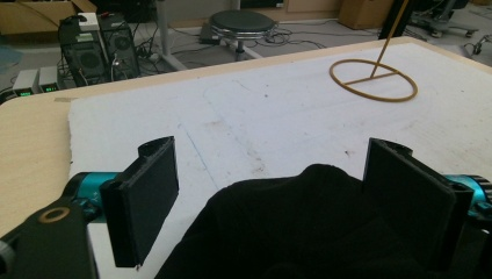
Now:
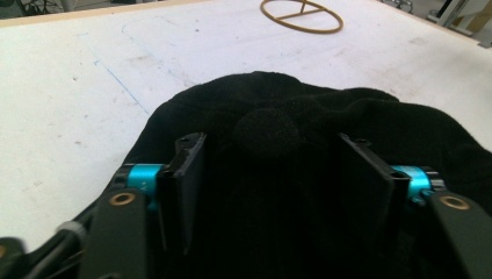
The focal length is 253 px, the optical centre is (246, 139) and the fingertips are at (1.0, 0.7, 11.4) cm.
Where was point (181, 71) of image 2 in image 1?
[246, 139]
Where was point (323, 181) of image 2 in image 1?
out of view
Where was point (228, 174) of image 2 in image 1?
out of view
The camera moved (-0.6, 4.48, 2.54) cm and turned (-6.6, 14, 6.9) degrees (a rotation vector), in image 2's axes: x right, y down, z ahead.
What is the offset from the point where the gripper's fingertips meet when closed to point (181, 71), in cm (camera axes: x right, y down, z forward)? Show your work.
Same point in image 1: (246, 139)
Lens distortion: small
Without the rotation = (246, 139) rotated by (6.6, -14, -6.9) degrees = (181, 113)
Disparity in y = 113 - 71 = 42 px
Pixels from centre = 113 - 139 = -26 px
Depth = (focal length * move down - pixels from centre * move ahead) / disparity = (253 * 4.48 - (-26) * 2.54) / 42 = (1133.44 - (-66.04)) / 42 = 1199.48 / 42 = 28.6 cm
Right of the camera = (x - centre x) * depth / focal length = (181 - 246) * 28.6 / 253 = -7.3 cm
Down from the camera = (y - centre y) * depth / focal length = (71 - 139) * 28.6 / 253 = -7.7 cm
From the fingertips = (right, down, depth) - fingertips = (-7.3, -7.7, 28.6) - (1.0, 0.7, 11.4) = (-8.3, -8.4, 17.2) cm
Between the fingers? no
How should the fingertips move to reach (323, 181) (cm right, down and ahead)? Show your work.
Same point in image 1: out of view, so can't triangulate
Estimated depth ≈ 10.1 cm
Right of the camera = (x - centre x) * depth / focal length = (323 - 246) * 10.1 / 253 = 3.1 cm
Down from the camera = (y - centre y) * depth / focal length = (181 - 139) * 10.1 / 253 = 1.7 cm
From the fingertips = (right, down, depth) - fingertips = (3.1, 1.7, 10.1) - (1.0, 0.7, 11.4) = (2.1, 1.0, -1.3) cm
Between the fingers? maybe
